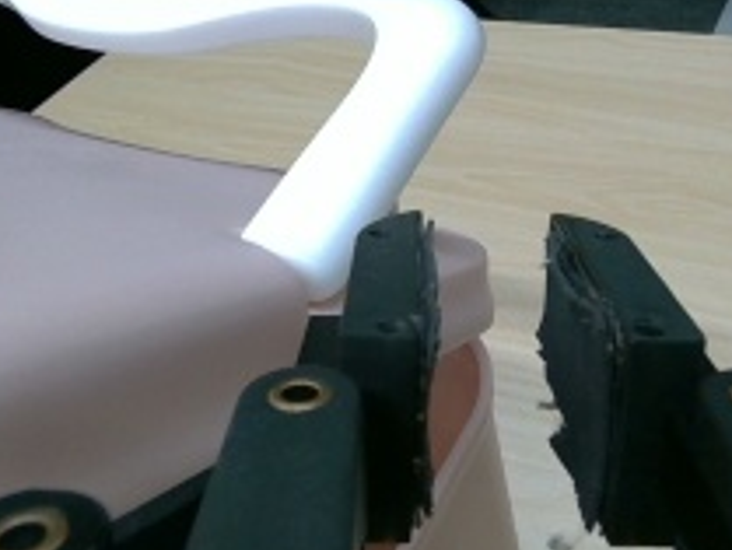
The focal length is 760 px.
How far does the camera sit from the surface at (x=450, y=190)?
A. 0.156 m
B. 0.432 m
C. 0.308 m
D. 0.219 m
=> B.
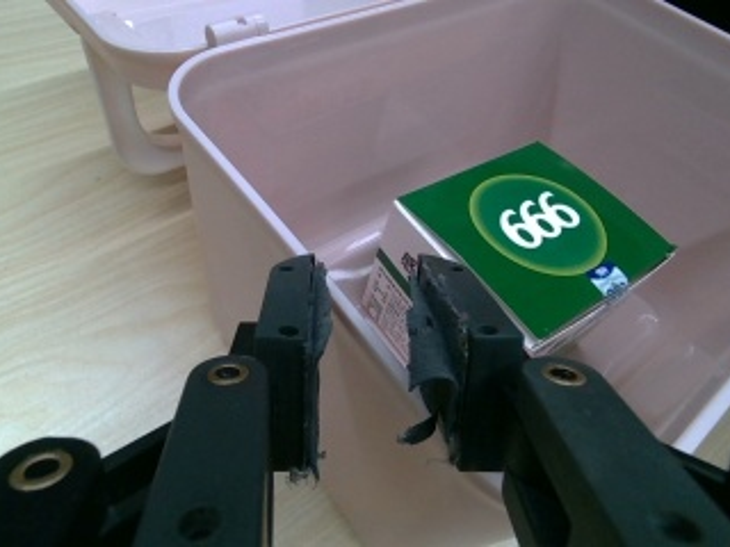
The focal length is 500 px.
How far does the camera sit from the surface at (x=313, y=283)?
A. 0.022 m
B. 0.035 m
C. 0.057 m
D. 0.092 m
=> D.
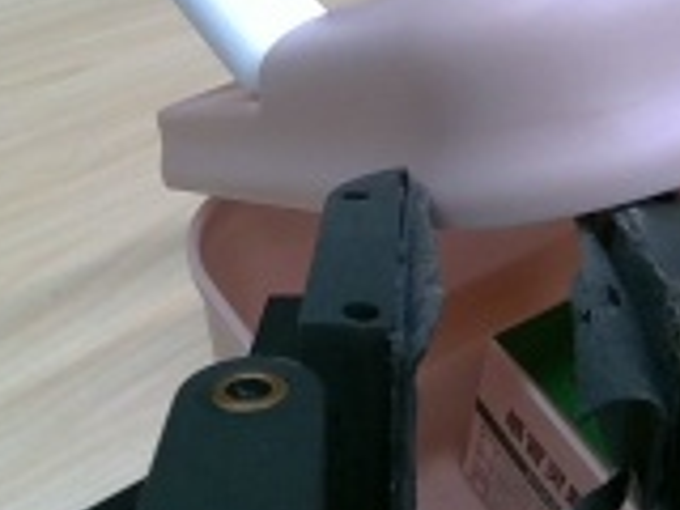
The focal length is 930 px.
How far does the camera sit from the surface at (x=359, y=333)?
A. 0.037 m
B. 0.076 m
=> B.
